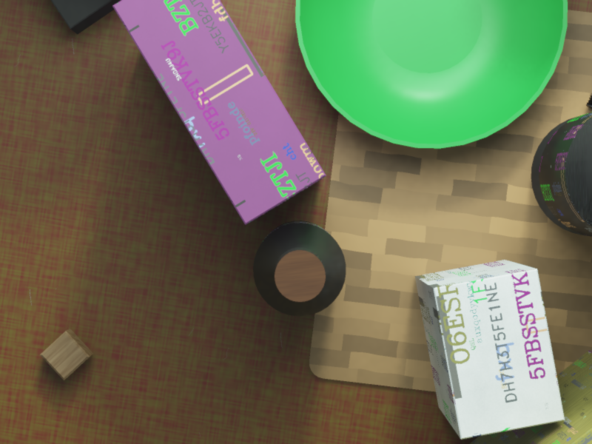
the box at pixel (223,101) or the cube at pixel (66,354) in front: box
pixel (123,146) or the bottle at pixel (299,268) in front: bottle at pixel (299,268)
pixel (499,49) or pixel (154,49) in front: pixel (154,49)
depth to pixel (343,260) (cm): 108
